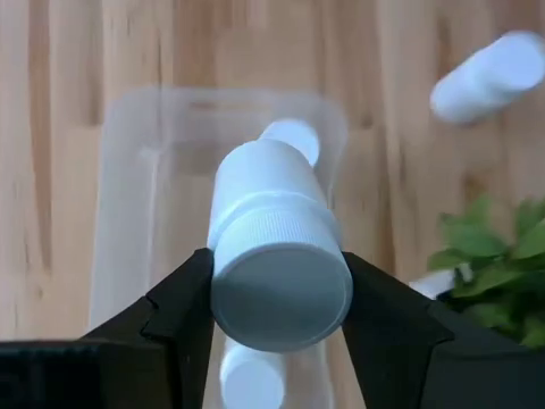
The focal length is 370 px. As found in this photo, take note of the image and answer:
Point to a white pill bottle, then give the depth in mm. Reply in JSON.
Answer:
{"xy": [268, 216], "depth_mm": 91}

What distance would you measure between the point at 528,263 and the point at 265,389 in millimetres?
143

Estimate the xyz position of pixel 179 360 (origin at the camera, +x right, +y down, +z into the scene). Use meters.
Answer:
(-0.017, 0.028, 0.065)

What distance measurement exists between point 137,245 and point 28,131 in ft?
0.420

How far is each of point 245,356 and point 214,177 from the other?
13.7cm

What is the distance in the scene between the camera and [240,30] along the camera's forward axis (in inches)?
11.63

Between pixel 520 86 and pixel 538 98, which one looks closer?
pixel 520 86

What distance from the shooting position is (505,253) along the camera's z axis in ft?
0.553

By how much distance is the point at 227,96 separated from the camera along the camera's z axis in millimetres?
291

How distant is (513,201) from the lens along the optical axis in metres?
0.298

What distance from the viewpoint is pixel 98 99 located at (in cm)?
28.5

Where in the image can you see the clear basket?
[127,205]

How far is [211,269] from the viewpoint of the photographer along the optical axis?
0.299 feet

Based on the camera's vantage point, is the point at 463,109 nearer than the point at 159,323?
No

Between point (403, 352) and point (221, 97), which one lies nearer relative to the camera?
point (403, 352)

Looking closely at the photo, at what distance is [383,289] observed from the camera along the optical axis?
0.270 feet

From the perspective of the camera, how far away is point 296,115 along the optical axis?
29.3 centimetres

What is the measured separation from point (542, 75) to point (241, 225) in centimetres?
23.5

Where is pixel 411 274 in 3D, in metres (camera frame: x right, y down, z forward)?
(0.106, 0.054, 0.289)
